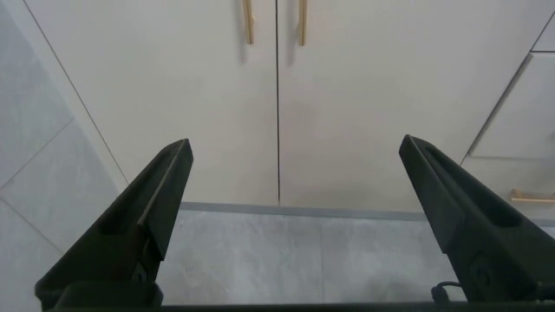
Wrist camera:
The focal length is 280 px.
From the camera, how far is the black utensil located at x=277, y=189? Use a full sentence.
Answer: I can't tell, because I don't see any black utensil.
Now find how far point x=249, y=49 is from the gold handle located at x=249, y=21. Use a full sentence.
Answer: The gold handle located at x=249, y=21 and point x=249, y=49 are 60 mm apart.
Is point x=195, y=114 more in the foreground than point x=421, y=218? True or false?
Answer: True
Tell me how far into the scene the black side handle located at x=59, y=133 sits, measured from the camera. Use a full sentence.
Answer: I can't answer that: there isn't a black side handle in the photo.
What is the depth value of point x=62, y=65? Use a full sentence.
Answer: From where the picture was taken, point x=62, y=65 is about 504 mm away.
